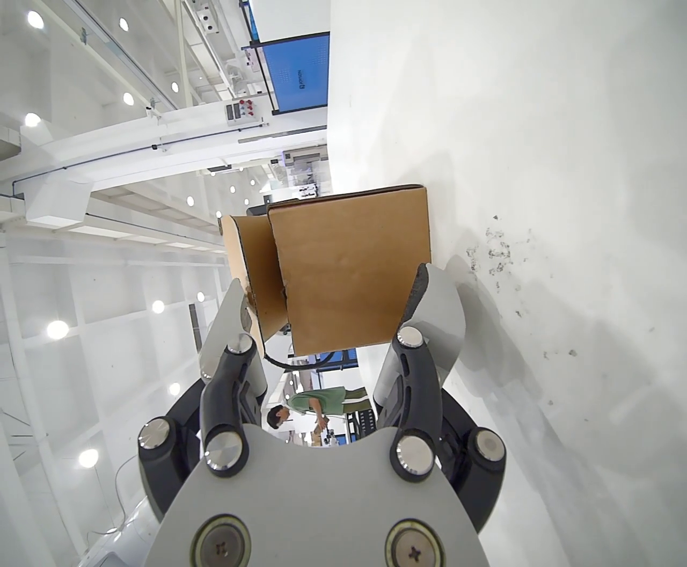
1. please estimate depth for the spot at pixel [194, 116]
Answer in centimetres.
about 290 cm
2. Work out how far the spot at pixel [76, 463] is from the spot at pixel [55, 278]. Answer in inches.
about 87 in
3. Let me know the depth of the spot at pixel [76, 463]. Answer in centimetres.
about 283 cm
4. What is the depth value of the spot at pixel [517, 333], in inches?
about 3 in
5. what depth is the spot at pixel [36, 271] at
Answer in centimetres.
about 285 cm
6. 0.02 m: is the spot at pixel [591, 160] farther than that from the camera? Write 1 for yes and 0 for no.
1
